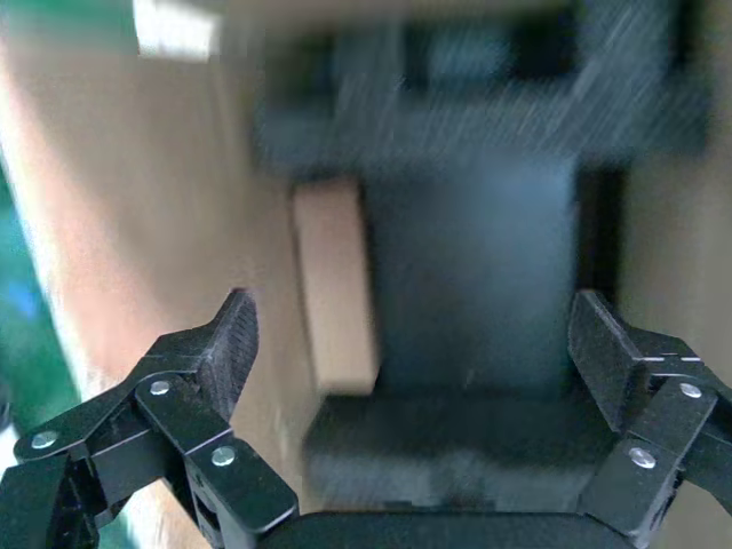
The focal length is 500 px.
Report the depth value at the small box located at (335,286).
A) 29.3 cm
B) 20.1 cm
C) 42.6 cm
C
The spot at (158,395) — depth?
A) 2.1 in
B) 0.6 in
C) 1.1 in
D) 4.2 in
D
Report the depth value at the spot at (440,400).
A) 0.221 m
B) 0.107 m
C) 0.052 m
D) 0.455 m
D
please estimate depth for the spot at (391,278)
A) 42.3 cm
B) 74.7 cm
A
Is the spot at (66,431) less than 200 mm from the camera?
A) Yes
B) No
A
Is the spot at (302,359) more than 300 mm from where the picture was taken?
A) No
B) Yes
B
